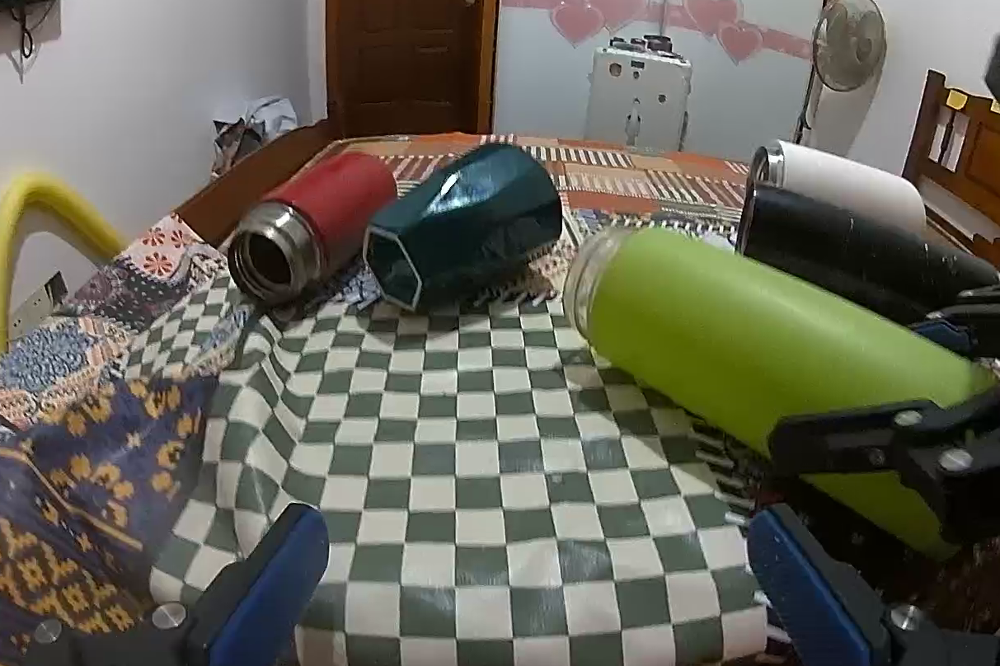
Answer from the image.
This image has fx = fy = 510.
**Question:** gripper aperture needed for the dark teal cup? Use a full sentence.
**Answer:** The breadth of the dark teal cup is about 61 millimeters.

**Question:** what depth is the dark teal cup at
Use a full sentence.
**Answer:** The distance from the camera to the dark teal cup is 221 millimeters.

